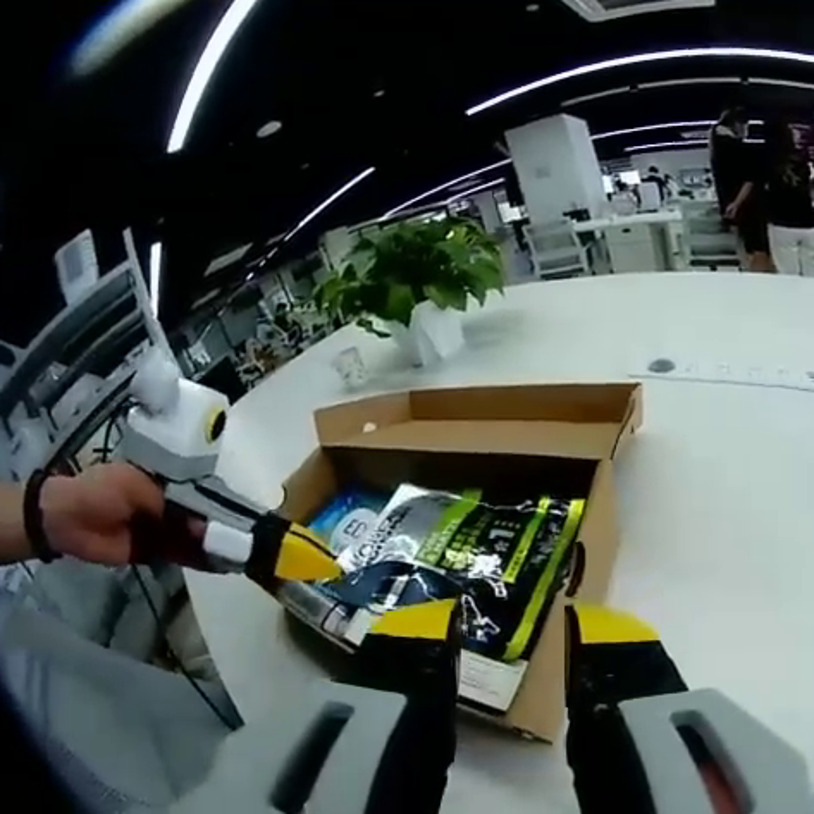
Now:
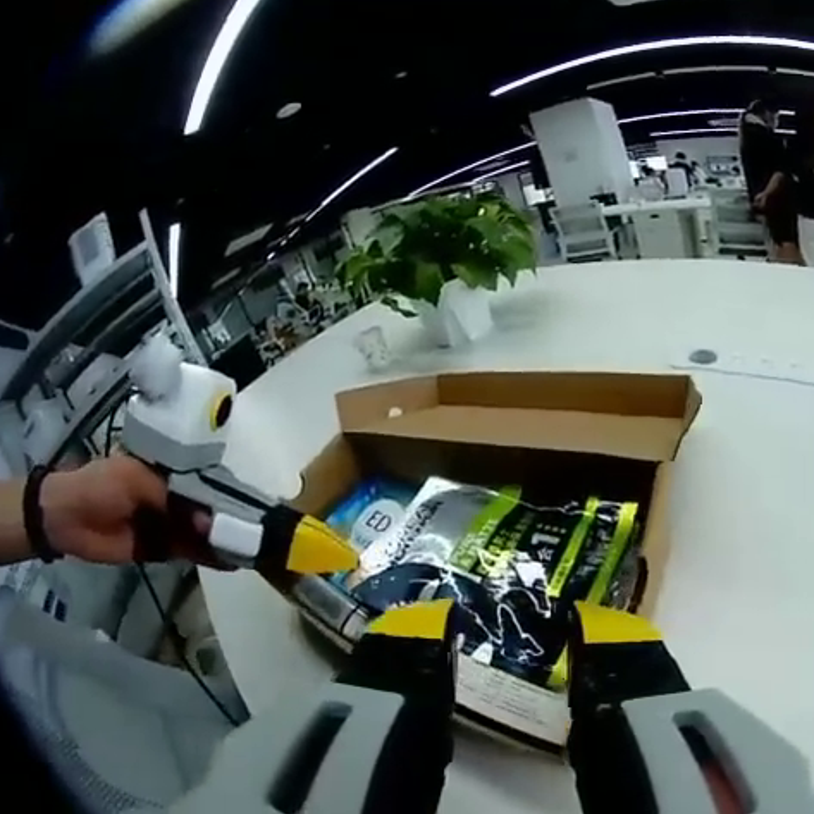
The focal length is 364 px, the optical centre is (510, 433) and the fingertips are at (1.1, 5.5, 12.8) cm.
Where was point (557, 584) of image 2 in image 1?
[512, 571]
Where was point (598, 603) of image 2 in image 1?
[550, 589]
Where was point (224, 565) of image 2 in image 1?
[215, 569]
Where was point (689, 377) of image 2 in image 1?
[638, 385]
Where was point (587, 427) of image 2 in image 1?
[541, 433]
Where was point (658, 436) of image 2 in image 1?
[600, 438]
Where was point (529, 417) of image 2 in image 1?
[491, 427]
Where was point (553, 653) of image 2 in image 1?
[508, 631]
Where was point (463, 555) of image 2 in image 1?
[429, 551]
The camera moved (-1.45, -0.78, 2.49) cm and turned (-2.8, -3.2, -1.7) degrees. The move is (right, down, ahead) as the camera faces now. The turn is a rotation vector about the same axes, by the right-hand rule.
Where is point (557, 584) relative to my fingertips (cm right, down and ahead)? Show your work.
Same point in image 1: (512, 571)
Lens distortion: small
Corrected for the turn = (512, 571) rotated by (2.8, 3.2, 1.7) degrees = (528, 552)
Parallax in y = 552 - 584 = -32 px
Pixels from centre = 552 - 433 = 119 px
Depth = (focal length * move down - pixels from centre * move ahead) / parallax = (364 * (-0.78) - 119 * 2.49) / (-32) = (-283.92 - 296.31) / (-32) = -580.23 / (-32) = 18.1 cm
Right of the camera: about 2.5 cm
Down from the camera: about 8.0 cm
From the fingertips = (right, down, depth) - fingertips = (2.5, 8.0, 18.1) - (1.1, 5.5, 12.8) = (1.4, 2.5, 5.3) cm
Between the fingers? no
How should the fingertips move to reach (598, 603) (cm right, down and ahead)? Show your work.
Same point in image 1: (550, 589)
Lens distortion: too large to triangulate
Depth: about 15.7 cm
Right of the camera: about 4.2 cm
Down from the camera: about 8.1 cm
From the fingertips = (right, down, depth) - fingertips = (4.2, 8.1, 15.7) - (1.1, 5.5, 12.8) = (3.1, 2.6, 2.9) cm
Between the fingers? no
